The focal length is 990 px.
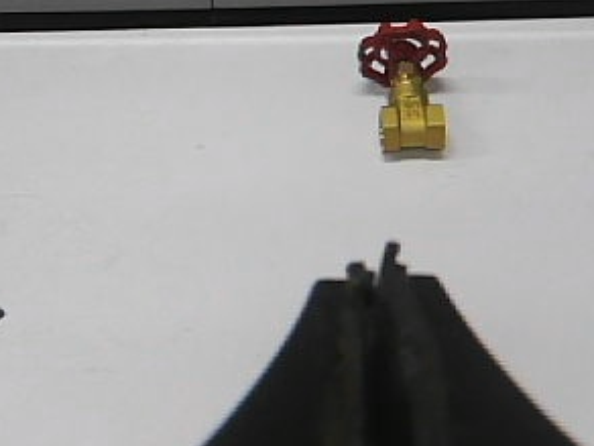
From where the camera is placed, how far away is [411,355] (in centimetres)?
10.1

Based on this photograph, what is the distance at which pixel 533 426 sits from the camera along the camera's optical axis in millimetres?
87

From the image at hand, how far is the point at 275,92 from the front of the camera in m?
0.58

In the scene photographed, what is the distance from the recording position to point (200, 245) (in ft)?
1.62

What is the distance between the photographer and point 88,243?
0.50 m

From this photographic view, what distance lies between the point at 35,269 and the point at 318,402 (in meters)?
0.41

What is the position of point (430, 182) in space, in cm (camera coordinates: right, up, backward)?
(7.0, 2.1, -51.9)

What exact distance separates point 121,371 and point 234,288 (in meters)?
0.06

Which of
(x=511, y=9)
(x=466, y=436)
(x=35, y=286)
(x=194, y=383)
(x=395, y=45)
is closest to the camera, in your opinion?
(x=466, y=436)

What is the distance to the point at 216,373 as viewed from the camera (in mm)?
439

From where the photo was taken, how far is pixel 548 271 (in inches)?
18.52

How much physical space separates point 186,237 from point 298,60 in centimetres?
15.8

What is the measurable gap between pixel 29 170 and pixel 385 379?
0.45 meters

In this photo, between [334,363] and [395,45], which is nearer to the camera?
[334,363]

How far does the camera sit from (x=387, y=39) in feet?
1.79

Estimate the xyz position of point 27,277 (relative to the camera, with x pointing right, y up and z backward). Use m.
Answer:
(-0.125, -0.025, -0.484)

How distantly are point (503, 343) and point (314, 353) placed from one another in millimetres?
350

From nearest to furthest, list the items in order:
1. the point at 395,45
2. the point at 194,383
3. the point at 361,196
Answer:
the point at 194,383 → the point at 361,196 → the point at 395,45

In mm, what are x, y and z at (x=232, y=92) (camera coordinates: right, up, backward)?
(-38, 76, -581)

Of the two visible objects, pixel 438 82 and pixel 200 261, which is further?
pixel 438 82

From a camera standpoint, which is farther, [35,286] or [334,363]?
[35,286]

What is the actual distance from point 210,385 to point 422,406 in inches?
13.81

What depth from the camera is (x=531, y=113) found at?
1.823 ft
